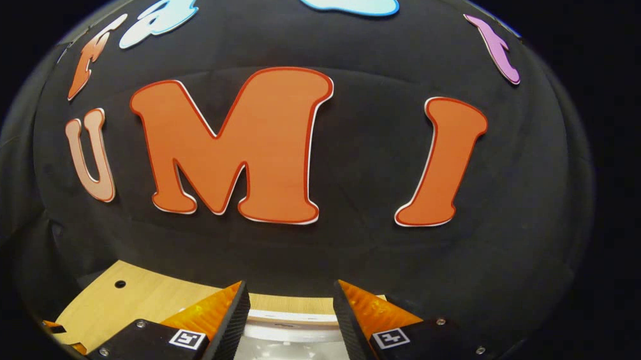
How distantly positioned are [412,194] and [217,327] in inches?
14.65

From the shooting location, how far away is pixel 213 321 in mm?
72

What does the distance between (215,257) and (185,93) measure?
0.426 metres

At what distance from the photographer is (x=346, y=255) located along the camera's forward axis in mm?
429

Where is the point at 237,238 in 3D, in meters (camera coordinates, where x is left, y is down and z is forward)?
(0.175, 0.142, 0.395)

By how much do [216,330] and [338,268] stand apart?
1.405ft

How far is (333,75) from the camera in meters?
0.261

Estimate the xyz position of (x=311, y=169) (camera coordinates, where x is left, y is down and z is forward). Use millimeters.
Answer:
(14, -19, 328)

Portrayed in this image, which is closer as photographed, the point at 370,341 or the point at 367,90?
the point at 370,341

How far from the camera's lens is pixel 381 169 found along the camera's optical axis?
33.3 cm

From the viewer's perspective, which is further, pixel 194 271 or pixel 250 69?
pixel 194 271

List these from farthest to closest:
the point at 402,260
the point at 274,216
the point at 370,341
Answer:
the point at 402,260 → the point at 274,216 → the point at 370,341

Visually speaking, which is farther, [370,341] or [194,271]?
[194,271]

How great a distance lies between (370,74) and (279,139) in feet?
0.594

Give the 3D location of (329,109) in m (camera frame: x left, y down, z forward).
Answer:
(-0.016, -0.117, 0.284)

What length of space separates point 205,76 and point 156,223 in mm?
401

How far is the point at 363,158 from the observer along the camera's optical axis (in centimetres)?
32.3

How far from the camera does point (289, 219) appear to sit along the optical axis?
37.3cm

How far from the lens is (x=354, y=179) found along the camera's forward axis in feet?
1.116

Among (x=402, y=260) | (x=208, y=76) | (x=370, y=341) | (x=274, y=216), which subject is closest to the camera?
(x=370, y=341)

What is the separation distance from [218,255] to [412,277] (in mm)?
535

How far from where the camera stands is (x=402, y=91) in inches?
10.83

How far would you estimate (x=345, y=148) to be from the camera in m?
0.313
